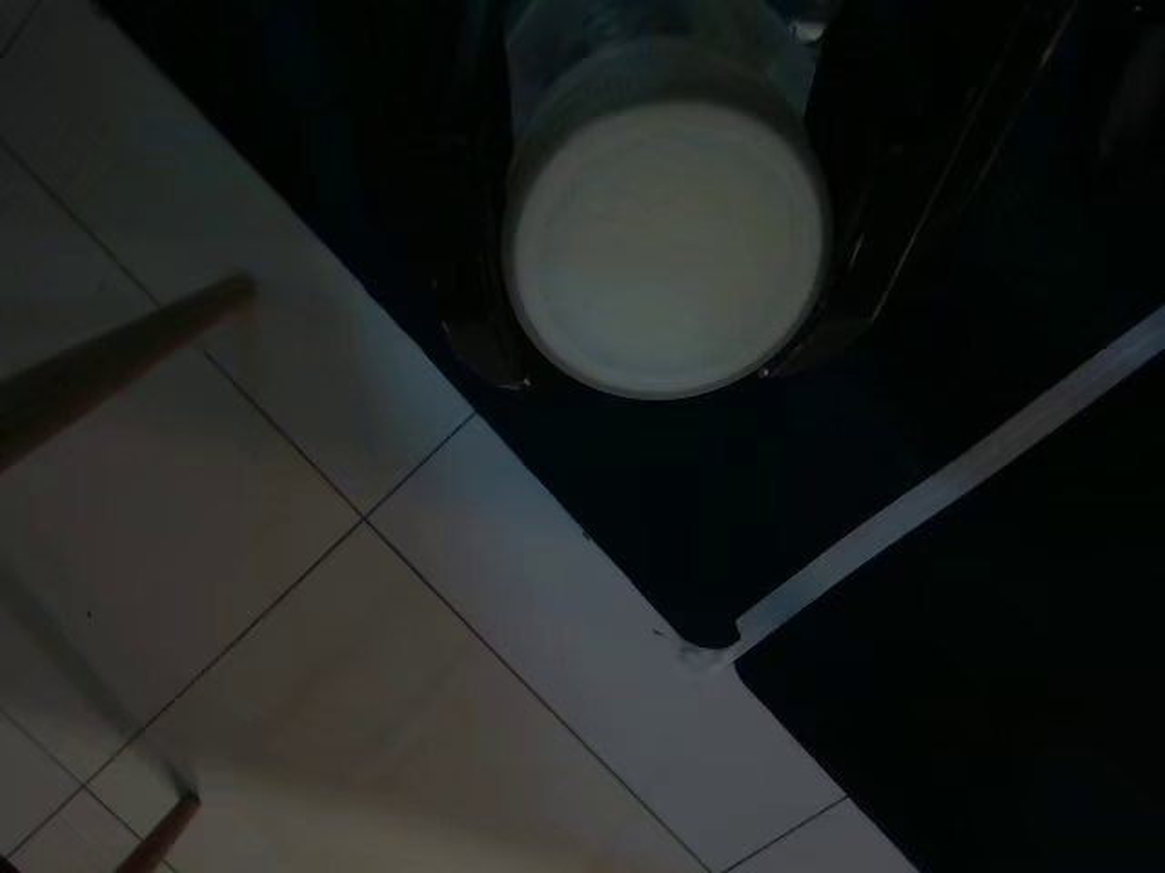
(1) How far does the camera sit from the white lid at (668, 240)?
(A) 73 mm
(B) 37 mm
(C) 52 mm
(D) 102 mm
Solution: (A)
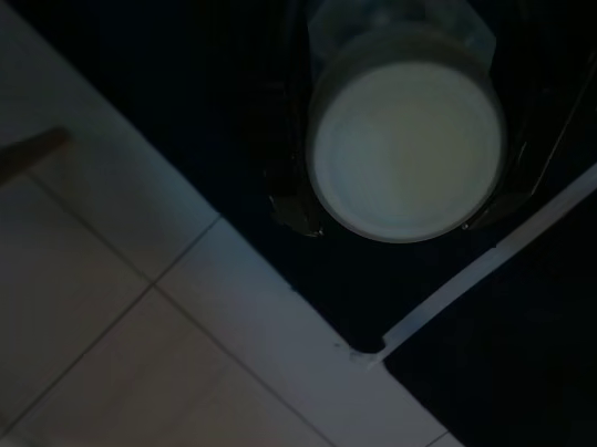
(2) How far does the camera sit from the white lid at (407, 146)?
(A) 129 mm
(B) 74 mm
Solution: (B)
